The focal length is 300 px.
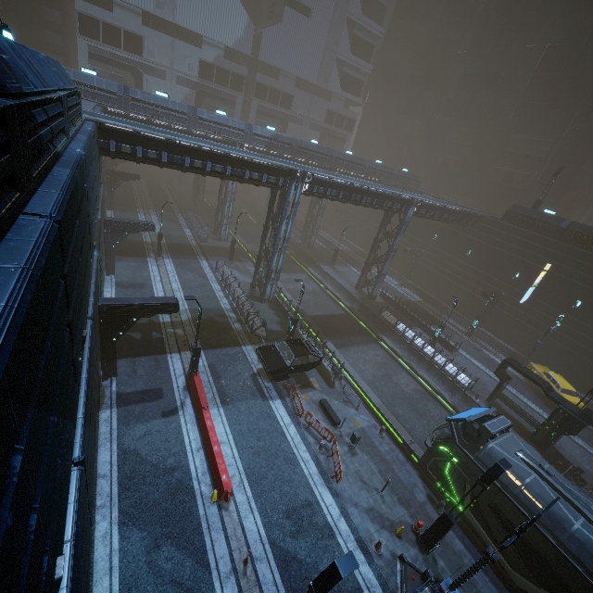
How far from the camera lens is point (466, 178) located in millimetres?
52656

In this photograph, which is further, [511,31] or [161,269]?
[511,31]

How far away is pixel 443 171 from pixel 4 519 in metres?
65.7

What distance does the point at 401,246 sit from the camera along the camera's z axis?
153ft

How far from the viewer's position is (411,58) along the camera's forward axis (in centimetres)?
6219

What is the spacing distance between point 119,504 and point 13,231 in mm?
12248

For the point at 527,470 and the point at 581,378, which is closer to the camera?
the point at 527,470

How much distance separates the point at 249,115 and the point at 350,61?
23.2 m

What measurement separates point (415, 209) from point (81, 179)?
29.5 metres

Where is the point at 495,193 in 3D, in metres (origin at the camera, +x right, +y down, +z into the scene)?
(32.07, -16.67, 47.84)

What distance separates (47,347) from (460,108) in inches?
2520

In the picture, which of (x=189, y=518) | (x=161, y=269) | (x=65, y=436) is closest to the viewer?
(x=65, y=436)

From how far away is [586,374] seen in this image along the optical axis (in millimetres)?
28594

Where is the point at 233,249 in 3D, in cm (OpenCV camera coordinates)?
(-720, -531, 3366)

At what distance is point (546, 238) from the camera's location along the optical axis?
30969mm

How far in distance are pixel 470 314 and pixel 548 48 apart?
3768 centimetres

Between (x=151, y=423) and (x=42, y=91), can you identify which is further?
(x=151, y=423)

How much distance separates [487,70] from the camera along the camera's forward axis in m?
46.8

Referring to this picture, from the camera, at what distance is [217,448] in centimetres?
1361

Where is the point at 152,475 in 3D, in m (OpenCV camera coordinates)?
(-6.16, 7.67, 12.68)

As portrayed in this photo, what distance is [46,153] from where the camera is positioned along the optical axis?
618 centimetres

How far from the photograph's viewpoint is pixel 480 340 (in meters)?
33.2

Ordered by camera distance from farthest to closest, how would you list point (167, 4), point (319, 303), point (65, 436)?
point (167, 4)
point (319, 303)
point (65, 436)
